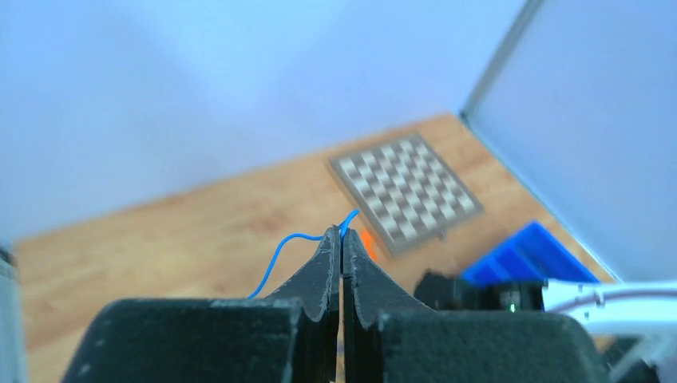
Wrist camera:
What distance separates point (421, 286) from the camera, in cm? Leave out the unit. 47.8
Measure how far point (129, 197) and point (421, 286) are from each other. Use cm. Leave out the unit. 58.3
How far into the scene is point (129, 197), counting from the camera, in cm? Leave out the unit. 68.1
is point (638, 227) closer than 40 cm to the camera no
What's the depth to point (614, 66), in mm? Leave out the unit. 759
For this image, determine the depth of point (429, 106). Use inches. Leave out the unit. 39.8
